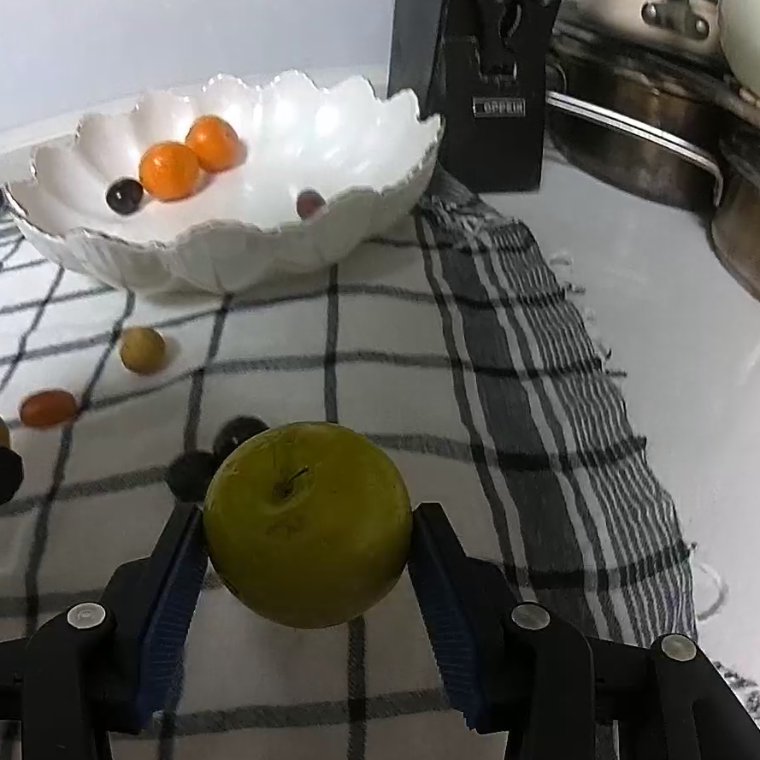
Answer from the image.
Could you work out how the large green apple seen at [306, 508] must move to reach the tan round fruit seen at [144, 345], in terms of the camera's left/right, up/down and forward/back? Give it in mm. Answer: 78 mm left, 40 mm up, 143 mm forward
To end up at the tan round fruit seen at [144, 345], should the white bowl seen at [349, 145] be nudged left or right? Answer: Left
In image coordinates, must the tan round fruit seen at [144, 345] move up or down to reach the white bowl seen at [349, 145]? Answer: Up
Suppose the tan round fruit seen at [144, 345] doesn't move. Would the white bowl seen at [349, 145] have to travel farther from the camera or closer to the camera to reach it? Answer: Closer
